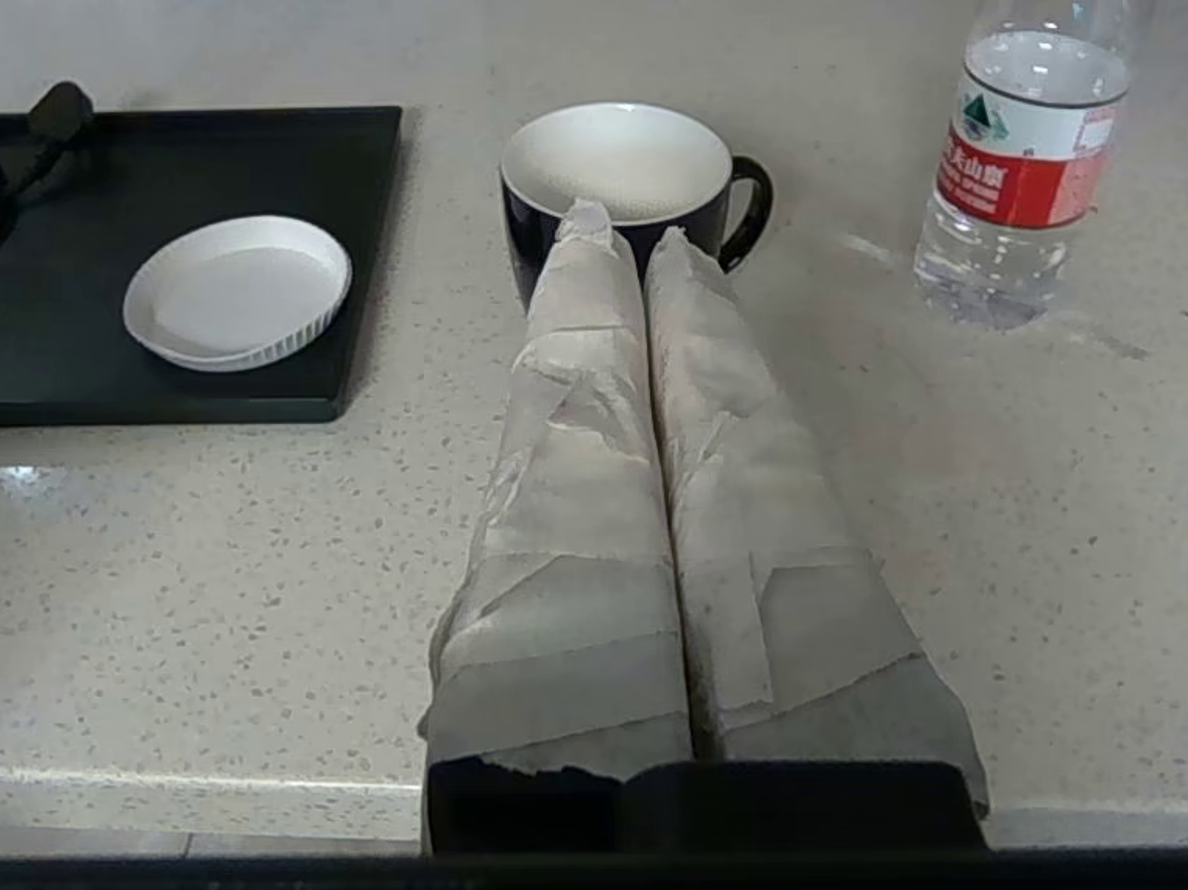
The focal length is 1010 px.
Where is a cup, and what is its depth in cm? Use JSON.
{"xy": [629, 155], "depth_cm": 45.1}
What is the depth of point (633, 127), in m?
0.449
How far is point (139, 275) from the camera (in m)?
0.469
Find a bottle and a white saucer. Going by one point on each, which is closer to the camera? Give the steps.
Bottle: pixel (1065, 11), depth ≈ 36.6 cm
White saucer: pixel (233, 295), depth ≈ 47.3 cm
Compare the depths: 36.6 < 47.3
Closer to the camera: bottle
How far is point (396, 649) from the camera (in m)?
0.342
